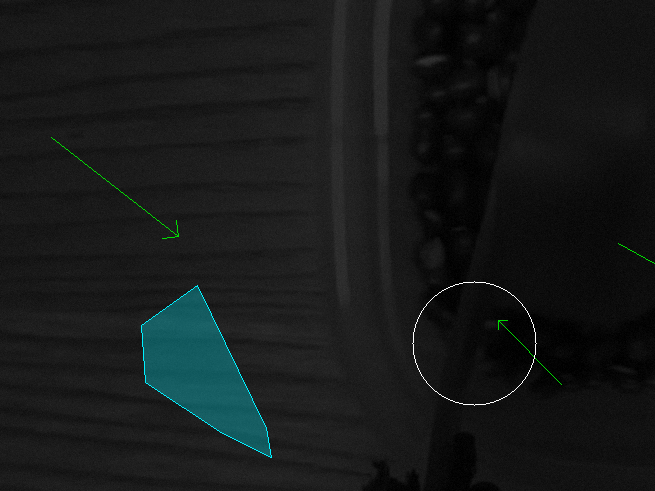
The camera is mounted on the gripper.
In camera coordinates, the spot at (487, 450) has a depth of 6.9 inches.
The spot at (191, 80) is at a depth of 7.3 inches.
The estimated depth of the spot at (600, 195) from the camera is 3.9 inches.
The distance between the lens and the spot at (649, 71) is 3.8 inches.
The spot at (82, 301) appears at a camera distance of 7.8 inches.
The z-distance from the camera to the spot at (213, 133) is 7.3 inches.
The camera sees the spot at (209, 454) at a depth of 7.6 inches.
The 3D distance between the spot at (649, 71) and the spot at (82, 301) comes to 6.0 inches.
